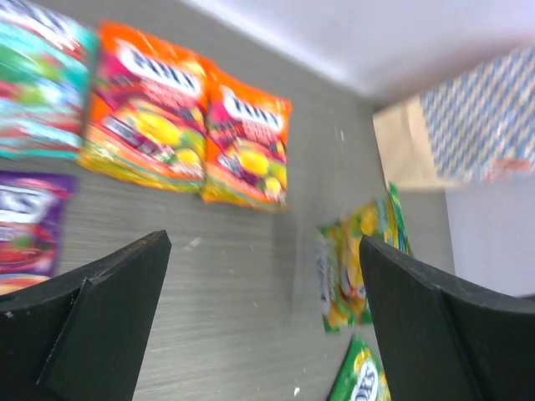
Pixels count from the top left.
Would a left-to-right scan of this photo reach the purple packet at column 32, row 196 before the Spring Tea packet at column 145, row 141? Yes.
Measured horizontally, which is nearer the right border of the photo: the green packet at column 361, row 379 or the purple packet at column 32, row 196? The green packet.
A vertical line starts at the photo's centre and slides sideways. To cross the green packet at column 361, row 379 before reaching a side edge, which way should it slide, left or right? Right.
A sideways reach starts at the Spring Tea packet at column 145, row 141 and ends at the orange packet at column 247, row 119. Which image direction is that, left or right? Right.
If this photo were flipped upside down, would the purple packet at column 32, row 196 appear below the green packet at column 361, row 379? Yes.
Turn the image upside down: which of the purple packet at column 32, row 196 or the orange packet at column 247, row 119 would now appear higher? The purple packet.
